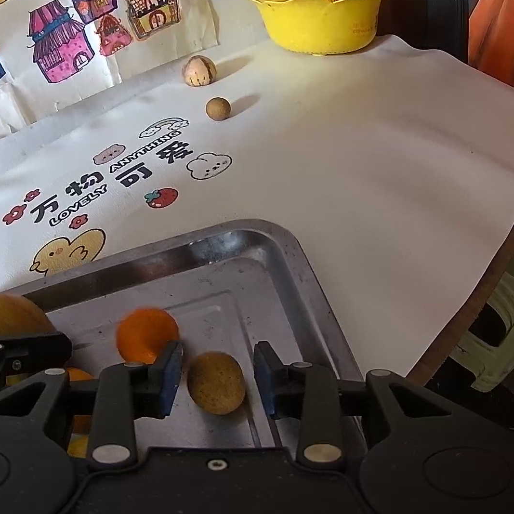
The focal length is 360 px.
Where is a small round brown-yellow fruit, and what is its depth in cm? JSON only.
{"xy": [214, 378], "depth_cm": 15.4}
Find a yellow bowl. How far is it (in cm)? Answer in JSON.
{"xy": [316, 26], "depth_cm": 39.1}
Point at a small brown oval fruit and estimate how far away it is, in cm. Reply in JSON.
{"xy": [217, 108], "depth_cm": 36.0}
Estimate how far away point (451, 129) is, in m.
0.279
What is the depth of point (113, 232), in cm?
28.5
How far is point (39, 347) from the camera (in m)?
0.158
